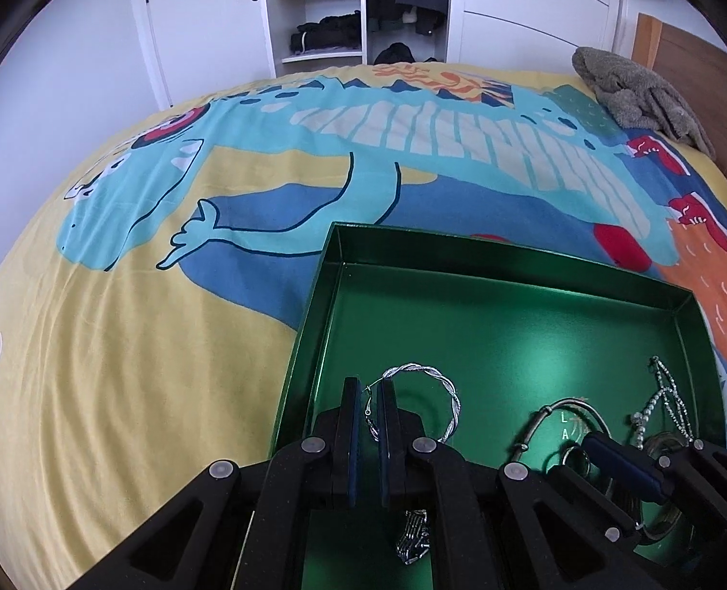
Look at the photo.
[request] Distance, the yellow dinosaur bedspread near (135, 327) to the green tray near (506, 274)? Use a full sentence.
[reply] Taking depth into account, the yellow dinosaur bedspread near (135, 327) and the green tray near (506, 274) are 24.6 centimeters apart.
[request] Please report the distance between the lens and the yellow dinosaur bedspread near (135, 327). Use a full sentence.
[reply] From where the picture was taken, the yellow dinosaur bedspread near (135, 327) is about 16.0 centimeters away.
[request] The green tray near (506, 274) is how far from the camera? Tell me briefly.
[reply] The green tray near (506, 274) sits 16.6 centimeters from the camera.
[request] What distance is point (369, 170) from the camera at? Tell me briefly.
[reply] From the lens, point (369, 170) is about 24.1 centimeters away.
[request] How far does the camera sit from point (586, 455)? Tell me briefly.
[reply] The depth of point (586, 455) is 10.2 centimeters.
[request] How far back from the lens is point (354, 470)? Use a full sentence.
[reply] The estimated depth of point (354, 470) from the camera is 7.2 centimeters.
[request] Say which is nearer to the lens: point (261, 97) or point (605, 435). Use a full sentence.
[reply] Of point (261, 97) and point (605, 435), the one in front from the camera's view is point (605, 435).
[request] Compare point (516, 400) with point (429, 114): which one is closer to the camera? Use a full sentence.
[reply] Of point (516, 400) and point (429, 114), the lower depth value goes to point (516, 400).
